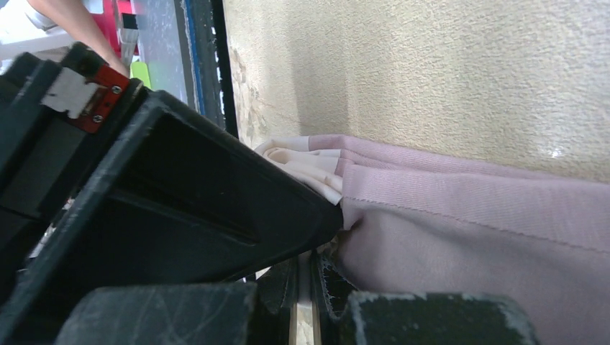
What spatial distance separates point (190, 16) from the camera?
0.286 m

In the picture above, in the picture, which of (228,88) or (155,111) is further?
(228,88)

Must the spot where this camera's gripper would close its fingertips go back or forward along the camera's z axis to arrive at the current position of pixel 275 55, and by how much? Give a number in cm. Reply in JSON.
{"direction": "forward", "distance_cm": 2.7}

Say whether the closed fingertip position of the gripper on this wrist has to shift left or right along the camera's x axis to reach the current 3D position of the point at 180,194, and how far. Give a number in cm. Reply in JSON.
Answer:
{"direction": "left", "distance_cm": 3.3}

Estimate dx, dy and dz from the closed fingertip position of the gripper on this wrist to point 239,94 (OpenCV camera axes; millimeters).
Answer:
(-50, -97, 85)

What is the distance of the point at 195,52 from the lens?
0.298 metres

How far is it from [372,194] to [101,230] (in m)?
0.078

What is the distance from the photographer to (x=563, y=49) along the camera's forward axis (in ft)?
0.211

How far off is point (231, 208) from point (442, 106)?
0.069 metres

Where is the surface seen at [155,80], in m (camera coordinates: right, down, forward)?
(-0.269, -0.167, 0.538)

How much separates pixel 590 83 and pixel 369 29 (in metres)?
0.068

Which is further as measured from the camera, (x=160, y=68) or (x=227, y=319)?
(x=160, y=68)

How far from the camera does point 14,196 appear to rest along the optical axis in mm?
78

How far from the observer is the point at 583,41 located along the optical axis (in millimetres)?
62

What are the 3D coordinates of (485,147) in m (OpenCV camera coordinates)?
(0.046, -0.008, 0.082)

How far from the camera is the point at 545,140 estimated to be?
0.070 meters

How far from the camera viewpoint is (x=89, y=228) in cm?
7.4

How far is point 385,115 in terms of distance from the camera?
0.110 metres

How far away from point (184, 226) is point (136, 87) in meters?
0.042

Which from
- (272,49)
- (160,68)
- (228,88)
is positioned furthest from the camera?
(160,68)

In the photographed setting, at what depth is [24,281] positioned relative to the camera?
6.9cm

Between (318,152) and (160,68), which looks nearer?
(318,152)

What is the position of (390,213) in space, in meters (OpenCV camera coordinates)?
(0.027, 0.013, 0.105)

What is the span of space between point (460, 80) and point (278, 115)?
0.114 m

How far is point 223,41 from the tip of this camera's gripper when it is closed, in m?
0.188

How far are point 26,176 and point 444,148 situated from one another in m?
0.113

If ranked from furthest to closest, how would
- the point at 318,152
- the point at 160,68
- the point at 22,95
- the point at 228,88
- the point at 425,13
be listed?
the point at 160,68, the point at 228,88, the point at 318,152, the point at 425,13, the point at 22,95
